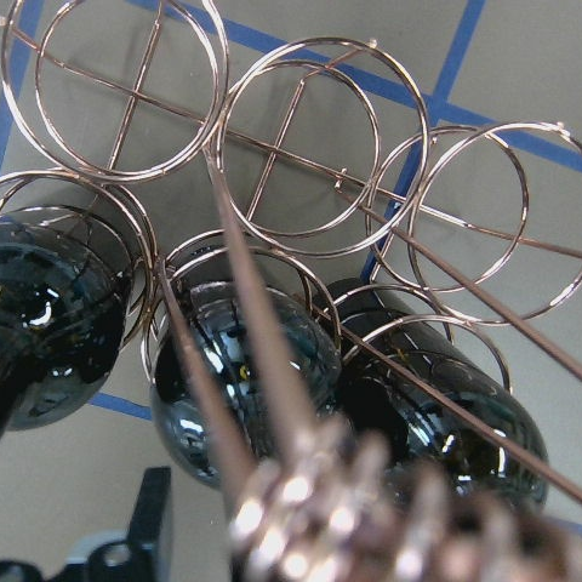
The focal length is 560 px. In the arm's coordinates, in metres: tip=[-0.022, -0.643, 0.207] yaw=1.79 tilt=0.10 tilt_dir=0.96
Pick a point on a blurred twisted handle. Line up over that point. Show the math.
Blurred twisted handle: at (331, 509)
Spot straight below the gripper: (209, 323)
Gap right in the image ≈ 0.013 m
Gap up in the image ≈ 0.016 m (measured in the arm's xy plane; from this camera angle, the point appears below the landing spot)
Image right, in the arm's axes = (cos(yaw), sin(yaw)) = (cos(1.79), sin(1.79)) = (-0.217, 0.976)
Image up, in the arm's axes = (-sin(yaw), cos(yaw)) = (-0.976, -0.217)
Move = gap right × image right + gap up × image up = 0.013 × (-0.217, 0.976) + 0.016 × (-0.976, -0.217) = (-0.018, 0.009) m
Target = tip + move = (-0.022, -0.643) + (-0.018, 0.009) = (-0.040, -0.634) m
Length of the move = √((-0.018)² + 0.009²) = 0.02012 m
Lined up before the move (within 0.02 m)? 0.02012 ≥ 0.02, so no
